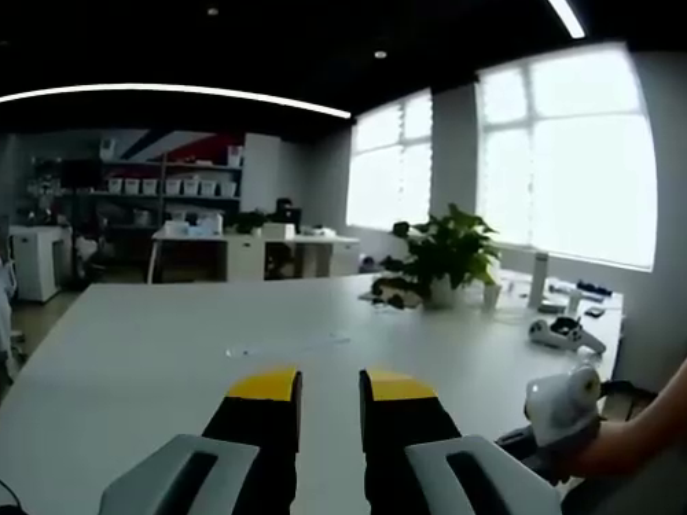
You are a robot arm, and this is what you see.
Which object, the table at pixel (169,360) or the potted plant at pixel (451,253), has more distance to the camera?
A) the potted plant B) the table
A
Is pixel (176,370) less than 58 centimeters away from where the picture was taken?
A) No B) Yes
B
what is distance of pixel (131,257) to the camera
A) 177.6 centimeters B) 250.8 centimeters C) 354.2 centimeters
C
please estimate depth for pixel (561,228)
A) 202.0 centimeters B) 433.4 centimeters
A
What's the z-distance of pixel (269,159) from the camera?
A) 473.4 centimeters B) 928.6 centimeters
A
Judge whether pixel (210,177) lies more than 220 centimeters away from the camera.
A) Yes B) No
A
